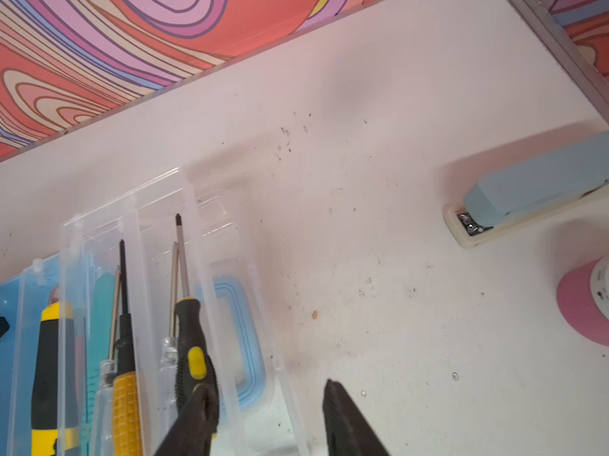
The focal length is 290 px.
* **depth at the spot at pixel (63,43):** 40.1 centimetres
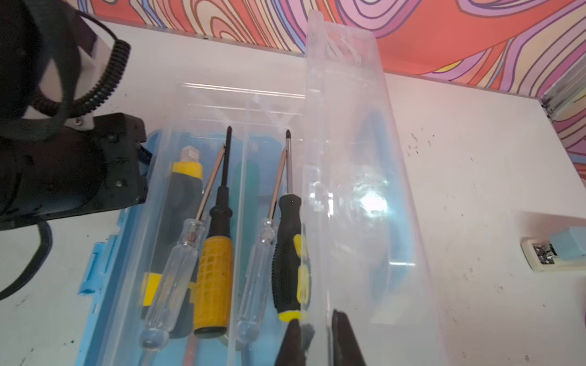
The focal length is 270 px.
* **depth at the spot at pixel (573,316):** 32.0 centimetres
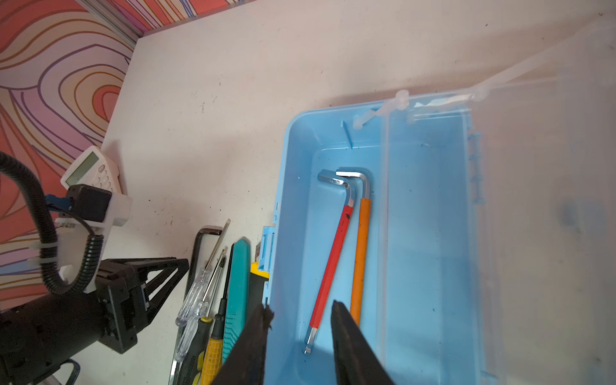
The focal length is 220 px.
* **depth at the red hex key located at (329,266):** 23.5 centimetres
